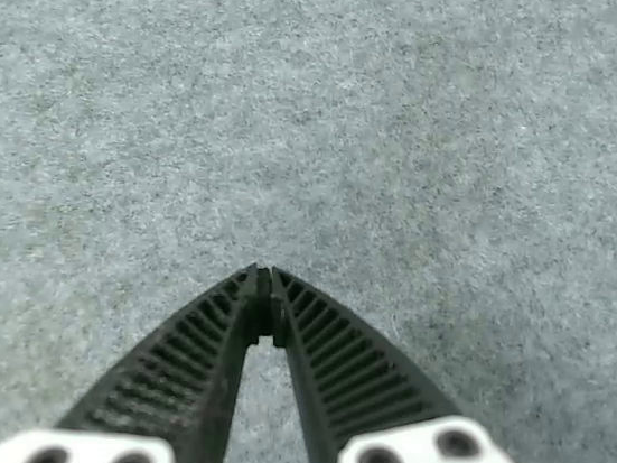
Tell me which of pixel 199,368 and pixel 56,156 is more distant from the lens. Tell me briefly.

Looks like pixel 56,156.

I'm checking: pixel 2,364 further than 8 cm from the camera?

yep

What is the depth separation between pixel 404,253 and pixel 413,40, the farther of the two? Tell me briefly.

Just about 3.0 cm.

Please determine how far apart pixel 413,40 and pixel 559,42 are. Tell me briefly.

roughly 6.5 cm

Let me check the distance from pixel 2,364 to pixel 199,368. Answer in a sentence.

It's about 12.1 cm.

